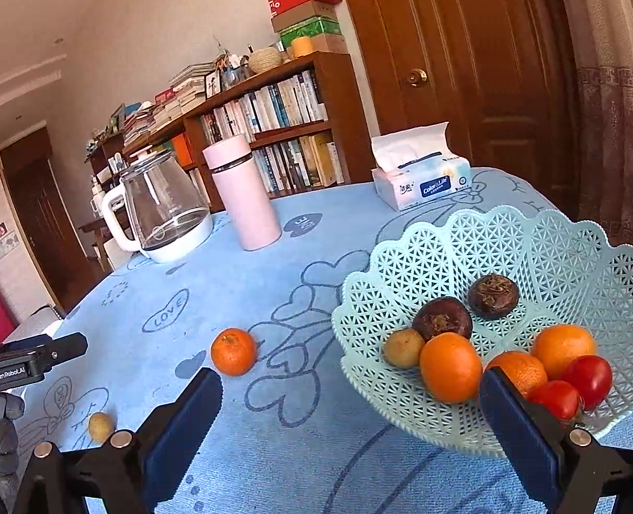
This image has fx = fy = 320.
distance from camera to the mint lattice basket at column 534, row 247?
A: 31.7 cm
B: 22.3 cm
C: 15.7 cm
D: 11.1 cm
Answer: B
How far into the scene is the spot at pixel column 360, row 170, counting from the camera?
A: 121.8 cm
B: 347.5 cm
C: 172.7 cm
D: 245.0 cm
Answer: A
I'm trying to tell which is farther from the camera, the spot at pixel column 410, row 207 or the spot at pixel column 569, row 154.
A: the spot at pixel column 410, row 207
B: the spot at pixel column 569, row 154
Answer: B
